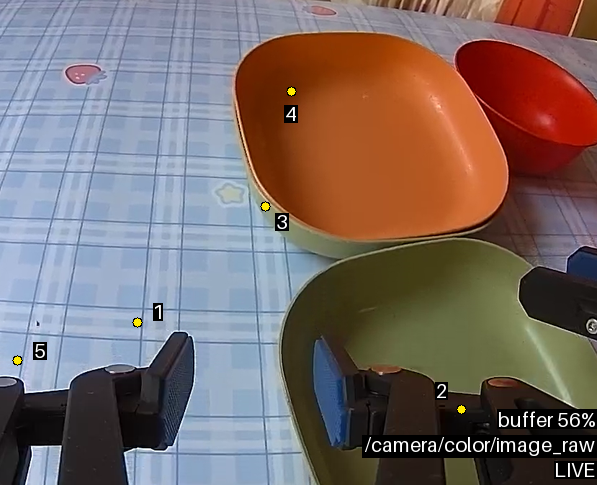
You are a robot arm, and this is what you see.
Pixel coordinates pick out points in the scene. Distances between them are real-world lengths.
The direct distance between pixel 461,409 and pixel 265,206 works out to 157 mm.
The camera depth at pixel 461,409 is 92 mm.
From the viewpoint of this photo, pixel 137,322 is 213 mm away.
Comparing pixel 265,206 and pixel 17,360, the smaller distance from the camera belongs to pixel 17,360.
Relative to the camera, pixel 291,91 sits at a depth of 299 mm.
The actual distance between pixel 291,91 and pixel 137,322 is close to 160 mm.
